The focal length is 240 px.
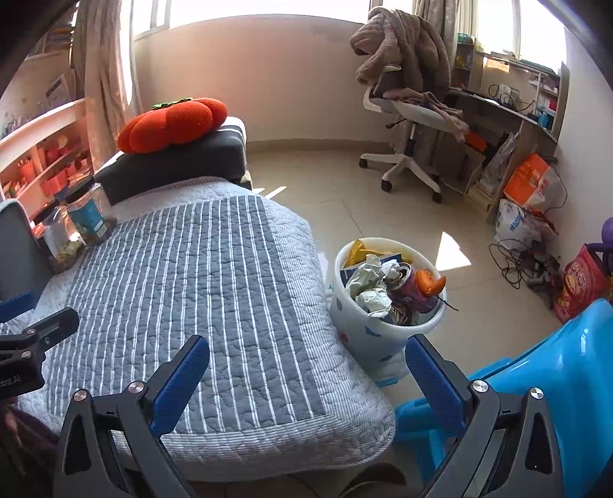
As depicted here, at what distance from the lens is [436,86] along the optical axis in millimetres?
971

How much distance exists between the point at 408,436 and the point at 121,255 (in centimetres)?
73.1

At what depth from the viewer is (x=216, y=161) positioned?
1.974 ft

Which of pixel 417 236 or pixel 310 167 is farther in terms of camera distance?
pixel 310 167

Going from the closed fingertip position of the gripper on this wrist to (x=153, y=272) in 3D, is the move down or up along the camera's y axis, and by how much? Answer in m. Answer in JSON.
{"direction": "up", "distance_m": 0.030}

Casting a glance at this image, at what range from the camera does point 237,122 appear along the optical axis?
2.780 feet

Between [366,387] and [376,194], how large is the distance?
3.553 ft

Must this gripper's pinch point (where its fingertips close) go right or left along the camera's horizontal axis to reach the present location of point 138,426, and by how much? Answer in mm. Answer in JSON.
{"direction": "left", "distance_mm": 51}

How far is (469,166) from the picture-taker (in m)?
1.421

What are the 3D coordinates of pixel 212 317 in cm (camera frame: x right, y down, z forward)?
(-13.8, 7.1, 31.9)

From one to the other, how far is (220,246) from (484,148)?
1738 millimetres

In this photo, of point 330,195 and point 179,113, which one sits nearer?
point 179,113

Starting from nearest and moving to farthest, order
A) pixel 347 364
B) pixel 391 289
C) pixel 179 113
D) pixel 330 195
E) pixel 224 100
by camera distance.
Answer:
pixel 347 364 < pixel 391 289 < pixel 179 113 < pixel 330 195 < pixel 224 100

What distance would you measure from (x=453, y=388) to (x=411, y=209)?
1186mm

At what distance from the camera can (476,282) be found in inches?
30.48

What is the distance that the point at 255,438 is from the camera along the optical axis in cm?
21.5

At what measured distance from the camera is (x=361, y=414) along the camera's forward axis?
247 mm

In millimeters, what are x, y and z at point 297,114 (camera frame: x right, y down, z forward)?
(-76, -1100, 1418)

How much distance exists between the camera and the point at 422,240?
92.9cm

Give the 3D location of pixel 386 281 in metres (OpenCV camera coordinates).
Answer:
(0.115, 0.018, 0.332)

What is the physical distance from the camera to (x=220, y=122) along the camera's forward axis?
59.2cm

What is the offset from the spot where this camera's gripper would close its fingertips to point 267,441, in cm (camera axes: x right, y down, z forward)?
(-4.6, 16.0, 8.5)

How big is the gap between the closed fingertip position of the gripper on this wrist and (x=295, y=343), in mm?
181

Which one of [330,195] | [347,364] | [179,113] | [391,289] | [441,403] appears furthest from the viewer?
[330,195]

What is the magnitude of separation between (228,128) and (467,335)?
3.520 feet

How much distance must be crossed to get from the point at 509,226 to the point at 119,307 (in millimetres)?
1571

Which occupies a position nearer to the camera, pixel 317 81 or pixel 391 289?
pixel 391 289
